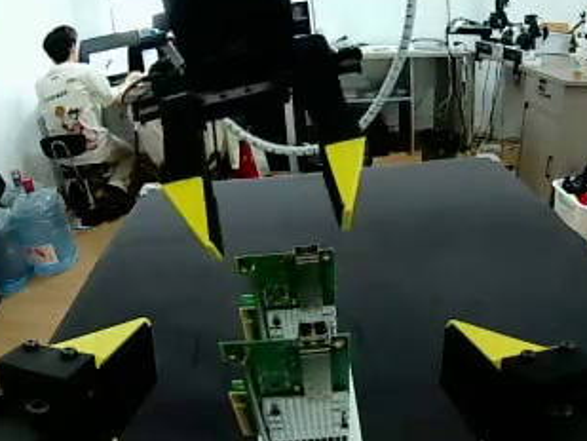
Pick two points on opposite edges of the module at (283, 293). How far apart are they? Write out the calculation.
Real span ≈ 6.5 cm
Endpoints: (241, 298), (336, 288)
Span in the image = √((336 - 241)² + (298 - 288)²) = 96 px
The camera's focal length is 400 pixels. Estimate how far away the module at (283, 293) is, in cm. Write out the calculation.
Distance from the camera = focal length × real span / span in the image = 400 × 6.5 / 96 = 27.1 cm
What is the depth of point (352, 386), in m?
0.31
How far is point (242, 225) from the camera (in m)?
0.59
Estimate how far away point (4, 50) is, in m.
2.04
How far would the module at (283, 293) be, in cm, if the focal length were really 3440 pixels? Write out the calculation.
Distance from the camera = focal length × real span / span in the image = 3440 × 6.5 / 96 = 232.9 cm
